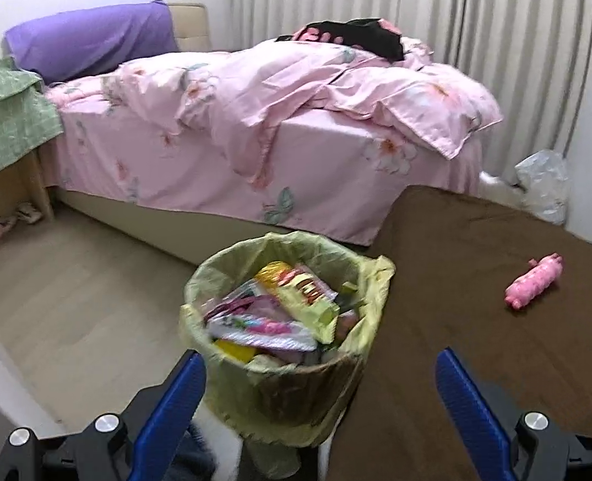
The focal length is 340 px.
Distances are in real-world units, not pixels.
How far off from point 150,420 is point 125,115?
110.2 cm

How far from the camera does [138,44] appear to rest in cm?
171.5

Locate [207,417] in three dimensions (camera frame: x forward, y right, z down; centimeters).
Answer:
(73.6, -22.7, 43.1)

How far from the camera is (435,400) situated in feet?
0.79

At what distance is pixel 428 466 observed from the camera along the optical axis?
0.19 meters

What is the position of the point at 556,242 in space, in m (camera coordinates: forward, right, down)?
(0.482, 0.471, -0.007)

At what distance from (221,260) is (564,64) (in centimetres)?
241.5

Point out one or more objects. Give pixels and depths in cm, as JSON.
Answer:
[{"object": "waste bin", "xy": [278, 390], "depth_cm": 28.7}, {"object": "bed", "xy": [267, 136], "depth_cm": 71.9}, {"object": "brown-clothed table", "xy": [405, 430], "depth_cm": 22.0}, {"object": "crumpled plastic bag", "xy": [546, 186], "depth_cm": 148.3}]

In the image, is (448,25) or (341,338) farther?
(448,25)

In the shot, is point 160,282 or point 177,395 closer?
point 177,395

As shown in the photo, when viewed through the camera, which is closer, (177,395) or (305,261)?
(177,395)

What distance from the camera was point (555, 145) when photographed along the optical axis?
174.2 cm

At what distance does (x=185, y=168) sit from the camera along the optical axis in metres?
0.91

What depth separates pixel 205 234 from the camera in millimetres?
1004

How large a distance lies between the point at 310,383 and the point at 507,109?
2.31 meters

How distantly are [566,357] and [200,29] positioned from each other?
2.81 m

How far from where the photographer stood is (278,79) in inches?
27.70

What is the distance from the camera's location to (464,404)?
81mm
